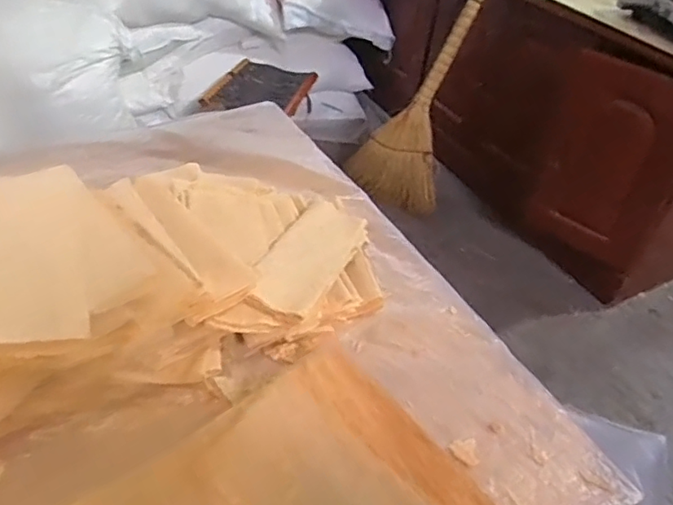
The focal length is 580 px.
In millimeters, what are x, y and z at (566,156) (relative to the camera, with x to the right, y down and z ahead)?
(639, -268, 1593)

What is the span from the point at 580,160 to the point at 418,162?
0.475 metres

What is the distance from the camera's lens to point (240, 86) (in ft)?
5.995

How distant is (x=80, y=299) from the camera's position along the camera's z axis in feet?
2.067

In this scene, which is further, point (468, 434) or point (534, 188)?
point (534, 188)

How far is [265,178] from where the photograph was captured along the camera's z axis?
1.091m

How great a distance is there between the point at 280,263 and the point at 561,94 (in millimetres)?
1061

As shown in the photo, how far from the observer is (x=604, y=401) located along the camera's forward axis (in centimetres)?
139.1

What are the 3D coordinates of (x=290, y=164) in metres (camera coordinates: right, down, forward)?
(-0.088, -0.172, 1.111)

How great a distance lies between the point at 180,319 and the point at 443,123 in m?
1.472

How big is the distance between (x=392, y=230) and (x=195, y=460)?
1.692 feet

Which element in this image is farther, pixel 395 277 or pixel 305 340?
pixel 395 277

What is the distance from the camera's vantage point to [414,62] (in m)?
2.167

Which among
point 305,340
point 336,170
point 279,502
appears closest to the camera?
point 279,502

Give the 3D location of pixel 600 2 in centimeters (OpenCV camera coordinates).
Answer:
(71.0, -67.1, 151.1)

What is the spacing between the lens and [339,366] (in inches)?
29.10

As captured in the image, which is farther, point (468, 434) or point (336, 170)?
point (336, 170)

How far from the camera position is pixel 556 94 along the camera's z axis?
1.530 m

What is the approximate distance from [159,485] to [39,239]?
0.299 meters

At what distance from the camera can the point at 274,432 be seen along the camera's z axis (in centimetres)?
63.8

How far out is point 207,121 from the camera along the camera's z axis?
3.816ft

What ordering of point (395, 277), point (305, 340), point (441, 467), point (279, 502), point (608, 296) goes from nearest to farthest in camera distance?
point (279, 502) < point (441, 467) < point (305, 340) < point (395, 277) < point (608, 296)

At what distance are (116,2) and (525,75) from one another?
121.1cm
